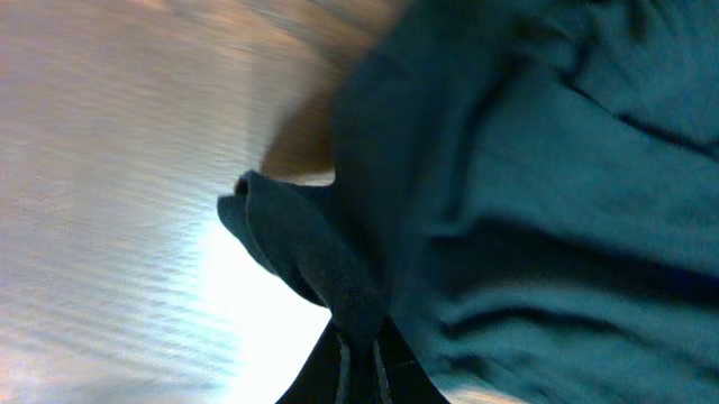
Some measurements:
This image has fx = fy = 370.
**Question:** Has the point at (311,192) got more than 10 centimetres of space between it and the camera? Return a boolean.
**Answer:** True

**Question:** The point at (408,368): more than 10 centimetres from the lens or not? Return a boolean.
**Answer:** False

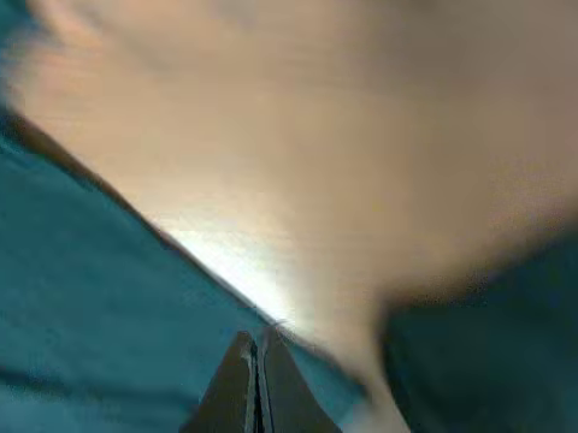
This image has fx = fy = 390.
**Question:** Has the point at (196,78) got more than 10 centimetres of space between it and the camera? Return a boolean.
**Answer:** True

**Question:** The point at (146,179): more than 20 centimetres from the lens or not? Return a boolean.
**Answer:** True

